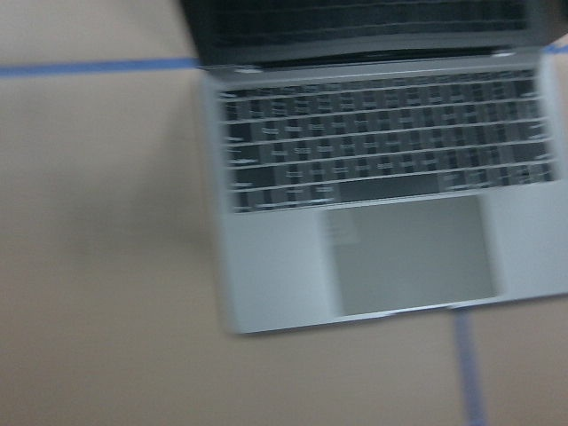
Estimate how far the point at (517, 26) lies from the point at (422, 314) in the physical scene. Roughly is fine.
The distance separating the point at (422, 314) and the point at (517, 26) is roughly 25 cm.
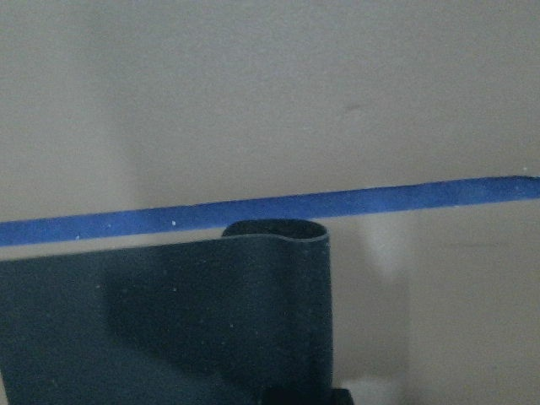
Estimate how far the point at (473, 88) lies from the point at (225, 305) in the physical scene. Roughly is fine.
The distance separating the point at (225, 305) and the point at (473, 88) is roughly 12 cm.
